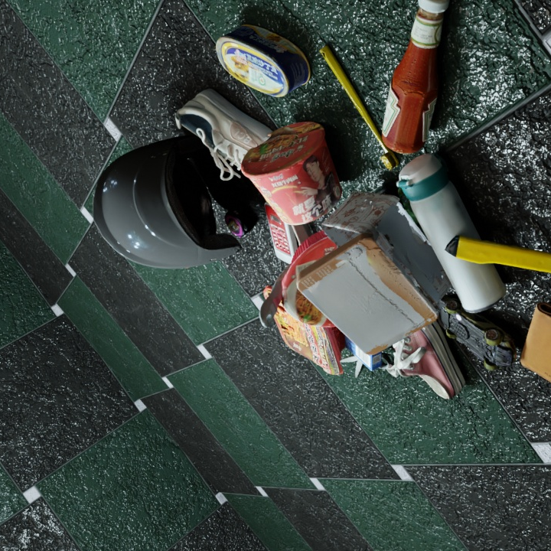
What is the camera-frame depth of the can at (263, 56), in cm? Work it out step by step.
Edge pixels: (219, 38), (306, 82)
Actual size across the line of sight ≈ 14.3 cm
Size in the image = √((306 - 219)² + (82 - 38)²) = 97 px
Focal length ≈ 700 px
Distance from the camera = focal length · actual size / size in the image = 700 · 14.3 / 97 = 103.2 cm
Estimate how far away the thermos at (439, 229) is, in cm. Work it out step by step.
Edge pixels: (411, 159), (490, 306)
Actual size across the line of sight ≈ 22.6 cm
Size in the image = √((490 - 411)² + (306 - 159)²) = 167 px
Distance from the camera = focal length · actual size / size in the image = 700 · 22.6 / 167 = 94.7 cm
